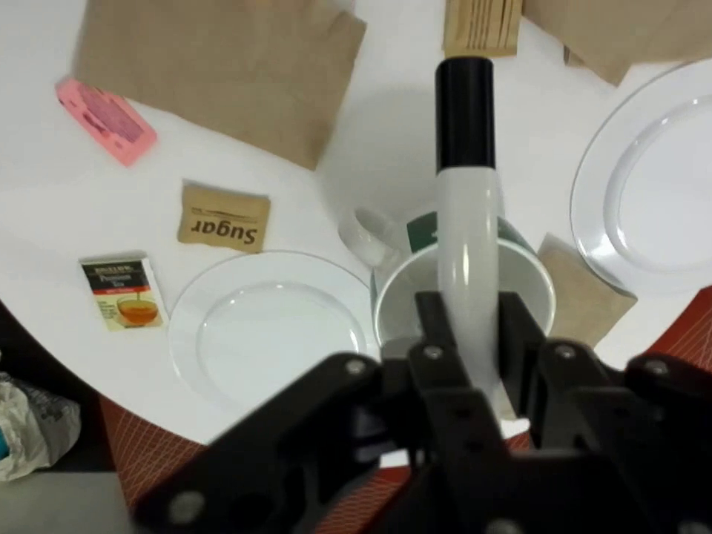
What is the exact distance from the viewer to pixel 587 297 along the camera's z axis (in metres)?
0.450

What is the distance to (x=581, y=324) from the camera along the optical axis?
0.465 metres

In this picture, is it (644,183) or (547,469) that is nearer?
(547,469)

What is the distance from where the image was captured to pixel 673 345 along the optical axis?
75.0 cm

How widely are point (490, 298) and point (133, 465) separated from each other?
3.023ft

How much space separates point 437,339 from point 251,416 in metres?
0.051

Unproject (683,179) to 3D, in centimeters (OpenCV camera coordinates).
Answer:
(24.3, -6.5, 40.0)

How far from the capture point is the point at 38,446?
1276 millimetres

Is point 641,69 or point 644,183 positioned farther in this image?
point 644,183

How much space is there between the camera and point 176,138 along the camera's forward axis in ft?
1.214

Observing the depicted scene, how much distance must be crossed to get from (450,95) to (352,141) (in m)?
0.219

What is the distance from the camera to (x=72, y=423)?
1.340 metres

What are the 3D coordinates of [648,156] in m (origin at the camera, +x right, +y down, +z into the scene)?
(0.211, -0.080, 0.389)

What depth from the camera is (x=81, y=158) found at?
0.374 meters

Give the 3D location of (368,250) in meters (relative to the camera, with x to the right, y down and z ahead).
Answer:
(0.008, -0.010, 0.331)

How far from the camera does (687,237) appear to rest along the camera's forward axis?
426 millimetres

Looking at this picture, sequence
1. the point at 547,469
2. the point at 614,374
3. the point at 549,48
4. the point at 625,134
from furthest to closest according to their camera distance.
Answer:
the point at 625,134 > the point at 549,48 > the point at 614,374 > the point at 547,469

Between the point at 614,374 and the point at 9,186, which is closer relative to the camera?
the point at 614,374

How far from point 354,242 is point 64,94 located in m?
0.208

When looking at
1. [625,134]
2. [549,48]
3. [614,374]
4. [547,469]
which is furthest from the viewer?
[625,134]

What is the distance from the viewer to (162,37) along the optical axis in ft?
1.103

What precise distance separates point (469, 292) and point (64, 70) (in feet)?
1.035

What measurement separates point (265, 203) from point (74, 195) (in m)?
0.133
